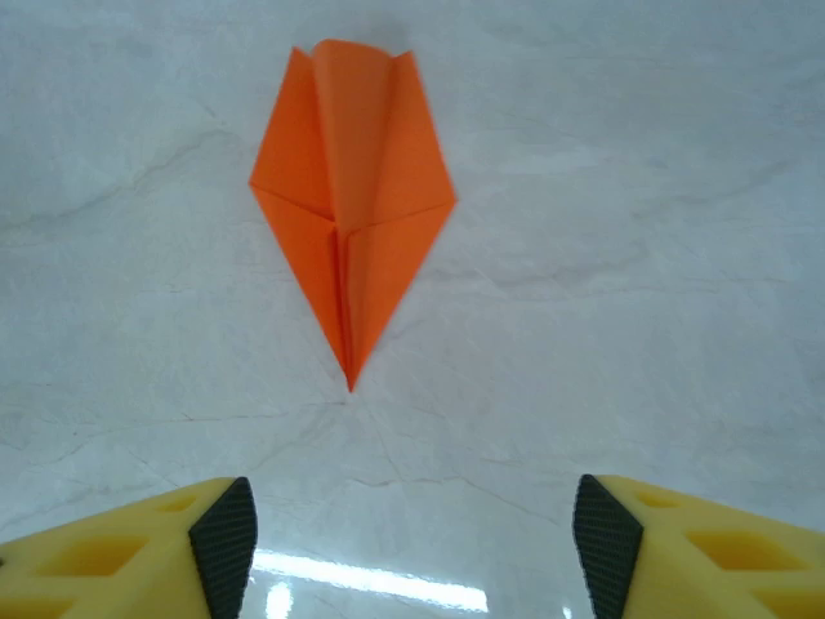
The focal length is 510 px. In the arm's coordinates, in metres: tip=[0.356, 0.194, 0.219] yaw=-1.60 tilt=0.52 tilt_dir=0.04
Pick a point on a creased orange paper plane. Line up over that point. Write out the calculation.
Creased orange paper plane: pixel (351, 183)
Spot straight below the gripper: (427, 391)
Offset right in the picture: about -0.042 m
Offset up in the picture: about 0.122 m
Picture right, in the arm's axes = (cos(yaw), sin(yaw)) = (cos(-1.60), sin(-1.60)) = (-0.029, -1.000)
Picture up, in the arm's axes = (-sin(yaw), cos(yaw)) = (1.000, -0.029)
Move = offset right * picture right + offset up * picture up = -0.042 * (-0.029, -1.000) + 0.122 * (1.000, -0.029) = (0.123, 0.038) m
Target = tip + move = (0.356, 0.194) + (0.123, 0.038) = (0.479, 0.232) m
Distance to move = sqrt(0.123^2 + 0.038^2) = 0.129 m
Already lined up (within 0.02 m)? 0.129 >= 0.02, so no
